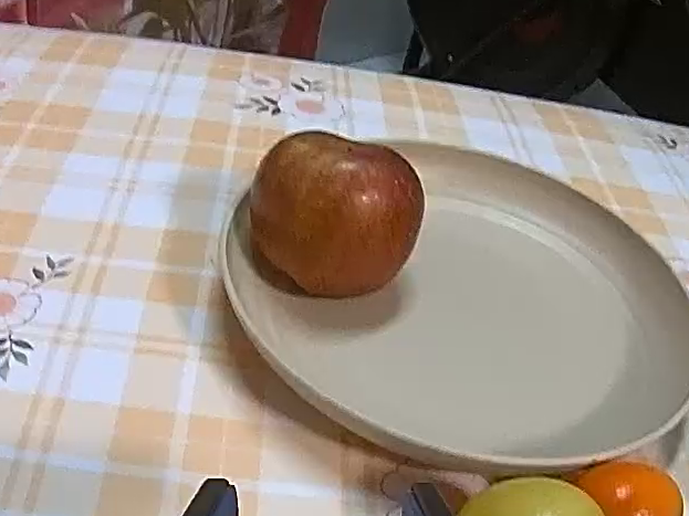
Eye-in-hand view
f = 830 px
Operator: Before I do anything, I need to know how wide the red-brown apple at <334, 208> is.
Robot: Around 6.4 cm.
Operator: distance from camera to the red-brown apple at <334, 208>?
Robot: Around 29.5 cm.
